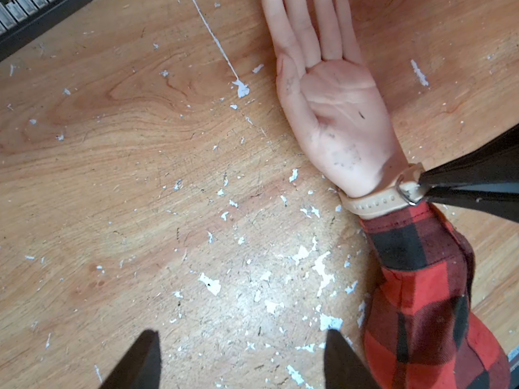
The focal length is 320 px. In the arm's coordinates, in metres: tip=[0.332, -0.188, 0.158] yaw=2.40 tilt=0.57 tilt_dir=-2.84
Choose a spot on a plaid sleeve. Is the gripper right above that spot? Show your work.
Plaid sleeve: pixel (438, 364)
Where the gripper would land: (181, 243)
Gap right in the image: about 0.175 m
Gap up in the image: about -0.081 m
Image right, in the arm's axes = (cos(yaw), sin(yaw)) = (cos(2.40), sin(2.40)) = (-0.737, 0.675)
Image up, in the arm's axes = (-sin(yaw), cos(yaw)) = (-0.675, -0.737)
Move = gap right * image right + gap up * image up = 0.175 * (-0.737, 0.675) + (-0.081) * (-0.675, -0.737) = (-0.074, 0.178) m
New position = tip + move = (0.332, -0.188) + (-0.074, 0.178) = (0.258, -0.010) m
Length of the move = sqrt((-0.074)^2 + 0.178^2) = 0.193 m
Lined up (within 0.02 m)? 0.193 >= 0.02, so no
